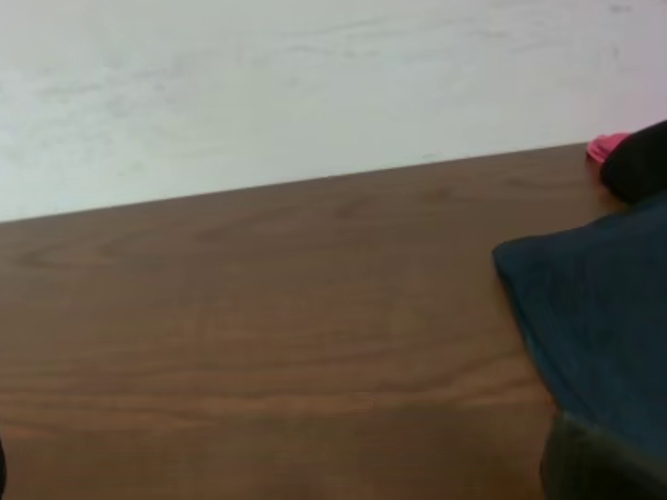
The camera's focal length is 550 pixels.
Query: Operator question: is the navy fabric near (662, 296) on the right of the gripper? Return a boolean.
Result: true
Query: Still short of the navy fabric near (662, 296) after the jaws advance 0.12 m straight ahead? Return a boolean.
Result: true
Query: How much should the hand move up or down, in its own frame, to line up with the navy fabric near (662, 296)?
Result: down by 0.092 m
